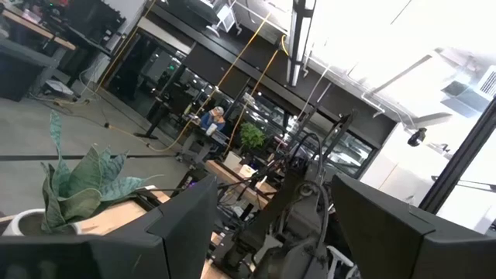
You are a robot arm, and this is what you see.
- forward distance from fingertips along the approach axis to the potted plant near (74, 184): 24.5 cm.
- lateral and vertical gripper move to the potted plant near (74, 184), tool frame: Left 28.6 cm; down 14.0 cm.
